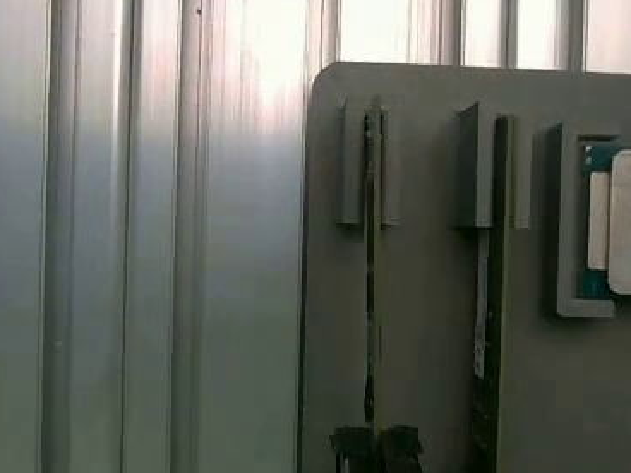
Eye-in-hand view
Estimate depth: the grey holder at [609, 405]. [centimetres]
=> Approximately 20.9 centimetres
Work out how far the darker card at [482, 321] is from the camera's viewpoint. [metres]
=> Approximately 0.200 metres
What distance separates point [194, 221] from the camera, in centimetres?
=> Approximately 21.2 centimetres
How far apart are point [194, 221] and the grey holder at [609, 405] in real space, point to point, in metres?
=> Approximately 0.142 metres
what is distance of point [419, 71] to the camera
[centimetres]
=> Approximately 20.8 centimetres
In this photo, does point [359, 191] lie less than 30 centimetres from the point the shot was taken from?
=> Yes
